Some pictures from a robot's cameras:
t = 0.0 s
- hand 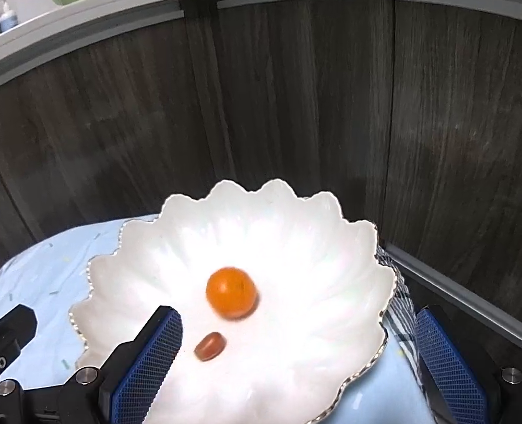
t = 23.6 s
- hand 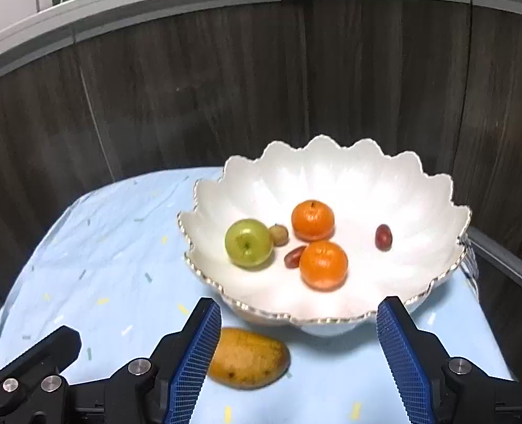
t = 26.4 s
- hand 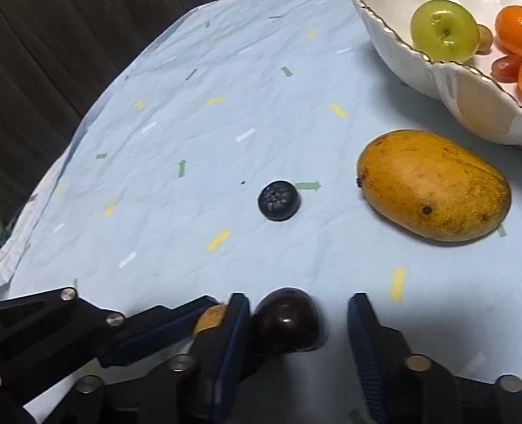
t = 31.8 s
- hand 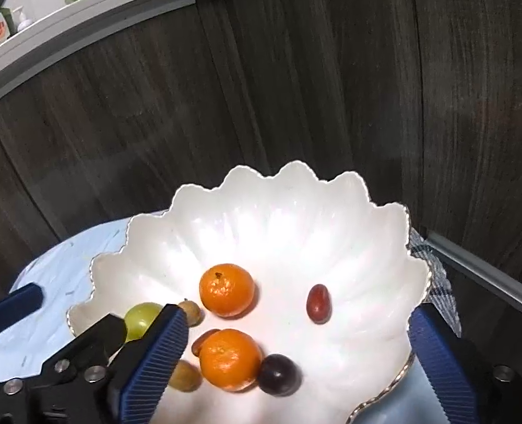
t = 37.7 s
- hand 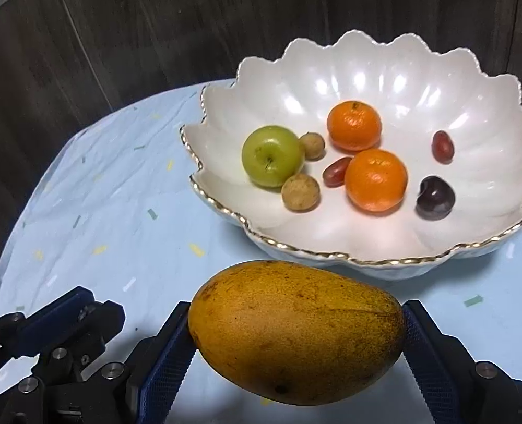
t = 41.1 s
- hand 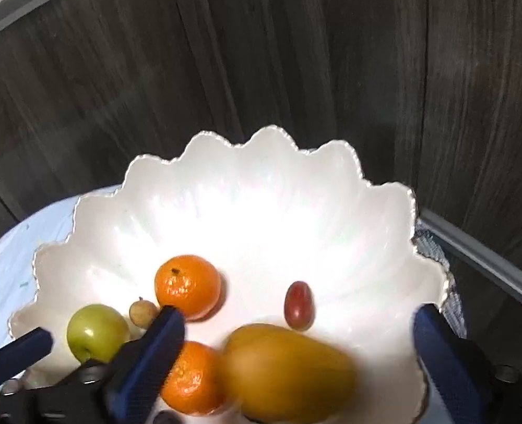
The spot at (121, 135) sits four hundred eighty-four millimetres from the camera.
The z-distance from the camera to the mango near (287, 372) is one hundred thirty-seven millimetres.
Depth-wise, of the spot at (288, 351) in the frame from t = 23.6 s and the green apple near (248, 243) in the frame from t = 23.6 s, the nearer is the spot at (288, 351) in the frame from t = 23.6 s.
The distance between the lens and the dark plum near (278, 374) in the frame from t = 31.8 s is one hundred ninety-two millimetres.
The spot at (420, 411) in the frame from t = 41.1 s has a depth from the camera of ninety-four millimetres.
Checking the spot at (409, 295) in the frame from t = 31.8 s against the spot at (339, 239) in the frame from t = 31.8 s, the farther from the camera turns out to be the spot at (339, 239) in the frame from t = 31.8 s.
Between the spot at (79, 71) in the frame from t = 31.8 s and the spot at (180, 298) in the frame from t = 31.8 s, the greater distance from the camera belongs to the spot at (79, 71) in the frame from t = 31.8 s.
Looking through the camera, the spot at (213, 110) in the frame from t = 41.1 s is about five hundred sixty-one millimetres away.
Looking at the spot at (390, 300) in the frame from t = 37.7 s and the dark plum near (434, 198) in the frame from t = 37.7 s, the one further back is the dark plum near (434, 198) in the frame from t = 37.7 s.
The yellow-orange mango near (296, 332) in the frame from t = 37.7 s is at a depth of eighty-eight millimetres.
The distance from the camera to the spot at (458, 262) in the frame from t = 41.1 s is two hundred ninety-three millimetres.
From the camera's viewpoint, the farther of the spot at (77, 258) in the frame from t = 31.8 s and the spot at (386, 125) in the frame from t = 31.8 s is the spot at (77, 258) in the frame from t = 31.8 s.
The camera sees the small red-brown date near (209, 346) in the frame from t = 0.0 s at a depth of two hundred sixty-three millimetres.
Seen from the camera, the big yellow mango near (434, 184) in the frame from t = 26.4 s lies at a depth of one hundred sixteen millimetres.
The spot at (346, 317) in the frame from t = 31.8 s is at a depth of two hundred thirty-four millimetres.
